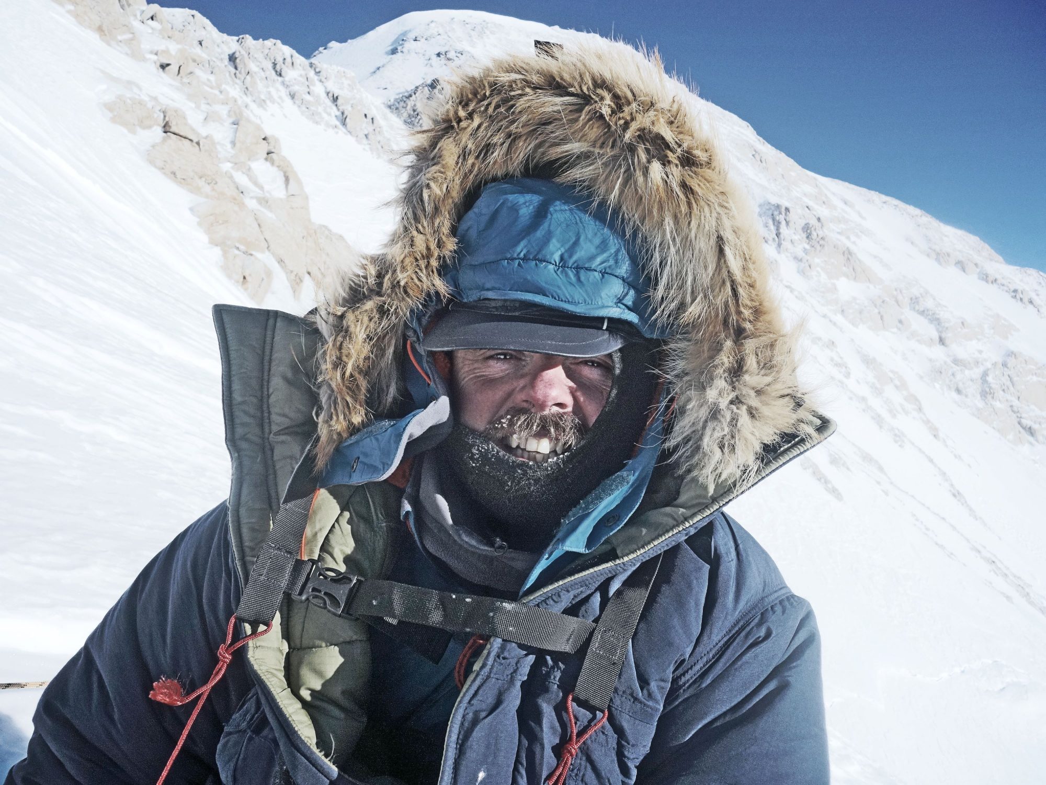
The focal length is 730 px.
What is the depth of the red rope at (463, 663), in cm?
50.4
